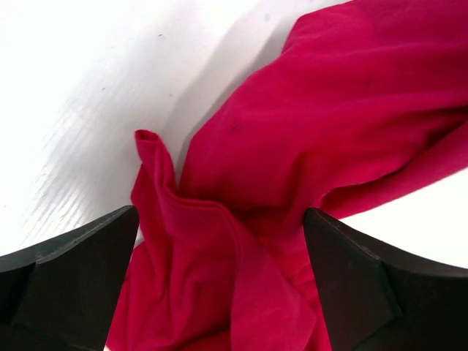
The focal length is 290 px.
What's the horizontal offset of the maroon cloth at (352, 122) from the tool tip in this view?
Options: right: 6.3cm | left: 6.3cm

right: 6.3cm

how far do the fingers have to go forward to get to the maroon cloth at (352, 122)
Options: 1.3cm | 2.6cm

2.6cm

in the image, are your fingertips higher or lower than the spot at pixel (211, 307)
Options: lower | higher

higher

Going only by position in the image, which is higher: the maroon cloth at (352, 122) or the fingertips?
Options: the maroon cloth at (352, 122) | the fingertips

the maroon cloth at (352, 122)

